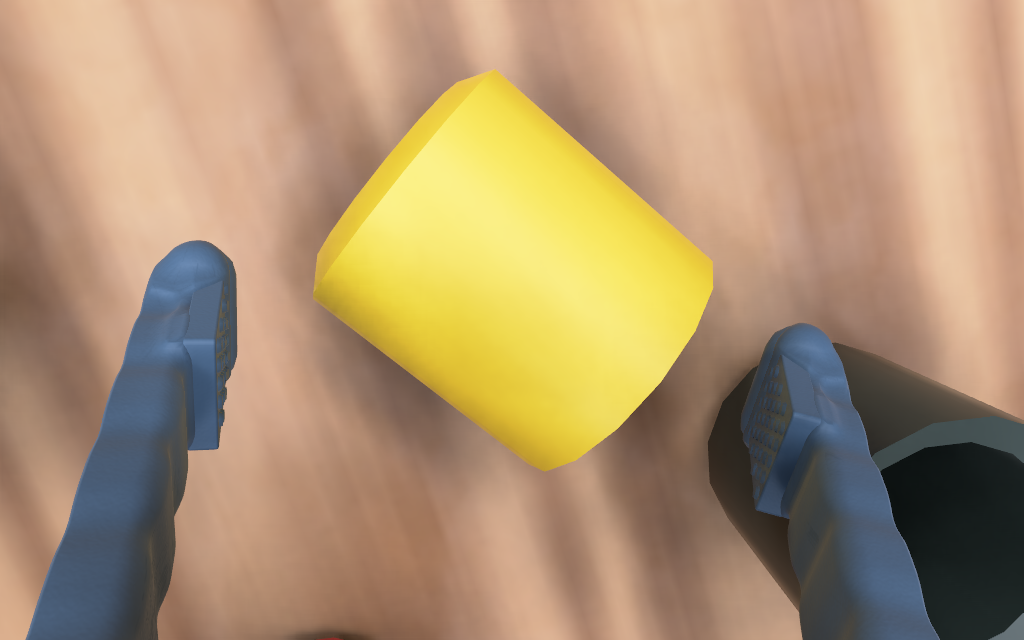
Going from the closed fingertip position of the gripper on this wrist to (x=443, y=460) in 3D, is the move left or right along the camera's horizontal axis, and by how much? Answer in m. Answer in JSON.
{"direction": "left", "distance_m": 0.020}

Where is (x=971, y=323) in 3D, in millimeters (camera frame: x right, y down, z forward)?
(149, 1, 234)

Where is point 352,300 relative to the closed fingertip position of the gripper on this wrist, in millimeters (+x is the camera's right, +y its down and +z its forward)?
(-33, -9, -18)

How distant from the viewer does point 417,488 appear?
0.767 feet

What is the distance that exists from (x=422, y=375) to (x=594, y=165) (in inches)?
2.50

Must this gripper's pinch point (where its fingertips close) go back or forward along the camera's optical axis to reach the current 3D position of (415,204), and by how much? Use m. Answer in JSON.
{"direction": "back", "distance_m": 0.031}

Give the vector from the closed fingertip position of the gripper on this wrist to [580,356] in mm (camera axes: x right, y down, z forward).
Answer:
(17, 3, -23)

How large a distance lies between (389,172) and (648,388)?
71 millimetres

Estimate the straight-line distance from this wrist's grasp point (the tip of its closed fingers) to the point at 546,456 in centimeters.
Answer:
3.0

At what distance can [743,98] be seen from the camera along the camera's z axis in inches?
8.47

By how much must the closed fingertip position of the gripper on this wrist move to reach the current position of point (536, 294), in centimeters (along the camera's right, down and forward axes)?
(0.7, -1.0, -2.6)

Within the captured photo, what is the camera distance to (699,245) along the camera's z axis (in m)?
0.22

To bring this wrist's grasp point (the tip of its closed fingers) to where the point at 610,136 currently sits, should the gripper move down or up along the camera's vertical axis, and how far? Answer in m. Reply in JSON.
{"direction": "up", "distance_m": 0.060}

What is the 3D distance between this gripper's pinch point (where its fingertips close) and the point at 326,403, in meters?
0.08

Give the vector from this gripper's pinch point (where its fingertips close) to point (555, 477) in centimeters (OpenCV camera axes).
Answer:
(1.6, 4.7, 5.9)

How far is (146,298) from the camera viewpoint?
0.14 metres

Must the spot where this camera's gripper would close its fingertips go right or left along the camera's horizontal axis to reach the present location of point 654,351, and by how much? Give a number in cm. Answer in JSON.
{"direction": "right", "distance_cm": 3.3}

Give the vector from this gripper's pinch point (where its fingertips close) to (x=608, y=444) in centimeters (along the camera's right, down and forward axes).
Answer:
(3.4, 3.6, 5.8)

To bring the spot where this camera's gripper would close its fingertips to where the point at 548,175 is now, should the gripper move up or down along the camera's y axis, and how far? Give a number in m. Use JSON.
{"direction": "up", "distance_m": 0.036}

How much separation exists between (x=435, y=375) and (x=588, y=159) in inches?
2.42
